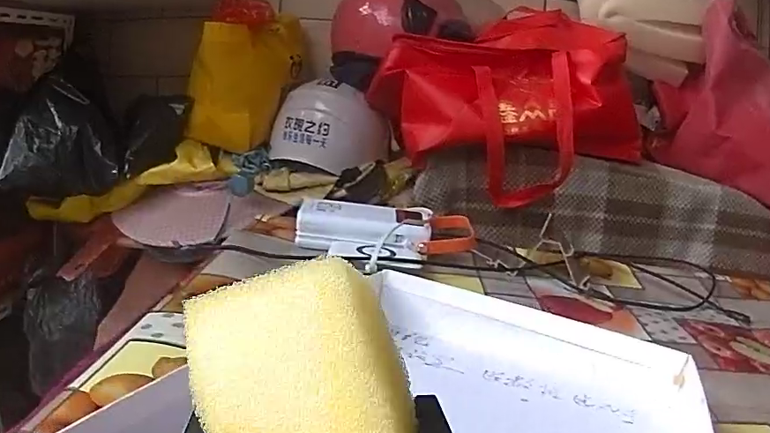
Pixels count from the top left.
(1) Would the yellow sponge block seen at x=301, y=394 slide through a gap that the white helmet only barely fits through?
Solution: yes
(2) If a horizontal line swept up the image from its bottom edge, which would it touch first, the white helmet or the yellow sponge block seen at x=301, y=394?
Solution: the yellow sponge block
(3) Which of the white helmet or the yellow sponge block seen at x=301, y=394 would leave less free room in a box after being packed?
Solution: the white helmet
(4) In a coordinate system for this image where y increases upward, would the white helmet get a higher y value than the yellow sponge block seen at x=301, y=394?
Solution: yes
